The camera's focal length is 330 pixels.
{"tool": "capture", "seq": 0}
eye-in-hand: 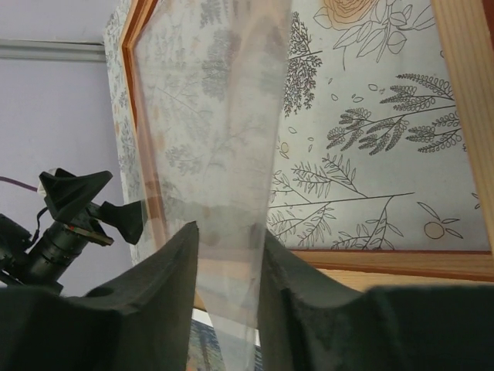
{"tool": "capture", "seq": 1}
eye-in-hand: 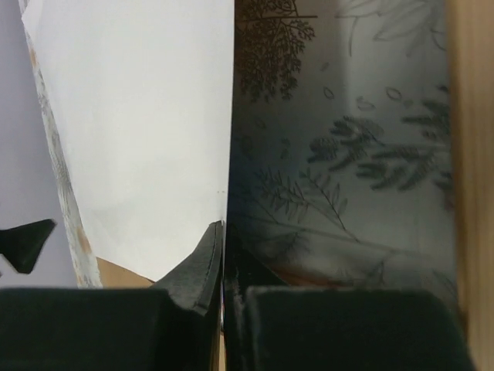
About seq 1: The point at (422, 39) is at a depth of 10 cm.
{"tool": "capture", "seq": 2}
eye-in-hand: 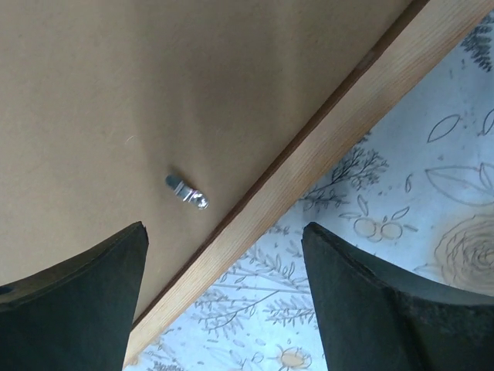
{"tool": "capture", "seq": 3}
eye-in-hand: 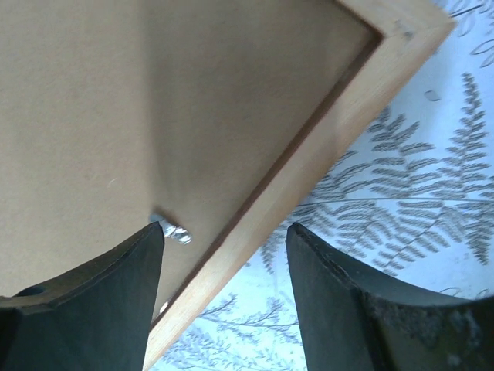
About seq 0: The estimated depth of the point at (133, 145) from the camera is 57 cm.
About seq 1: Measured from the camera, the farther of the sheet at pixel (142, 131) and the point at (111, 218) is the point at (111, 218).
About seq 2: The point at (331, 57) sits 12 cm from the camera.
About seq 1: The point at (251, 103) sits 16 cm from the camera.
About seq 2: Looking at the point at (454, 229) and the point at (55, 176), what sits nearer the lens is the point at (454, 229).
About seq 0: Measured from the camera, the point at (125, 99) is 57 cm away.
